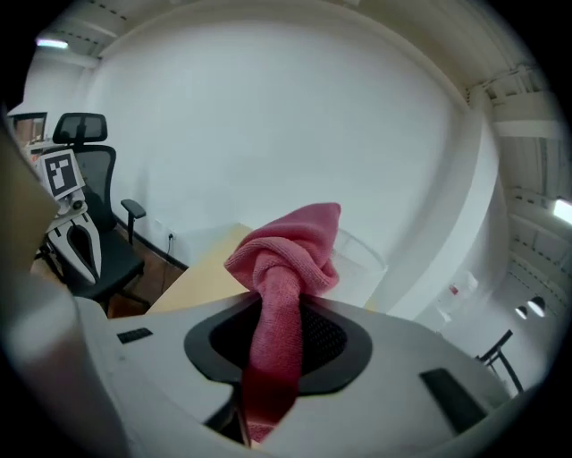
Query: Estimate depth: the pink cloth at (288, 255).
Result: 9.9 cm
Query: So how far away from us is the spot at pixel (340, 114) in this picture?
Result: 64.2 cm
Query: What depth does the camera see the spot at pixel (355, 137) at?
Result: 68.0 cm
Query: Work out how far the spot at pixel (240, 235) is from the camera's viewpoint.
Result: 78.5 cm
